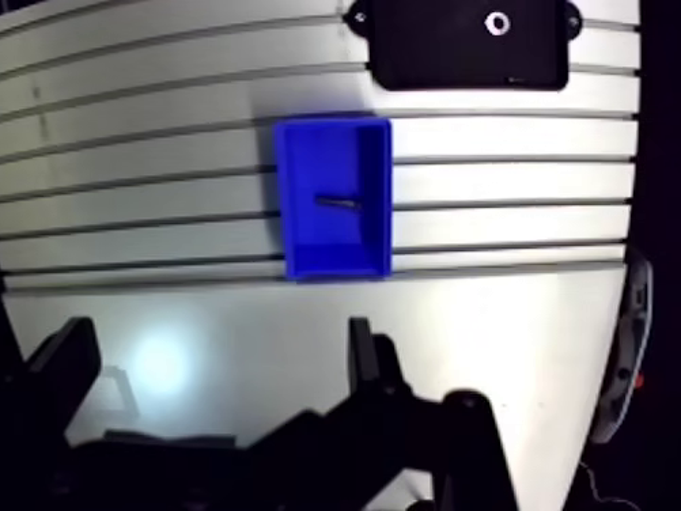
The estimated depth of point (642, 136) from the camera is 141.4 centimetres.
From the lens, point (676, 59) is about 131.4 centimetres away.
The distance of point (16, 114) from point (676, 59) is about 171.6 centimetres.
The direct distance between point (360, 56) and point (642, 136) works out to 132.6 centimetres.
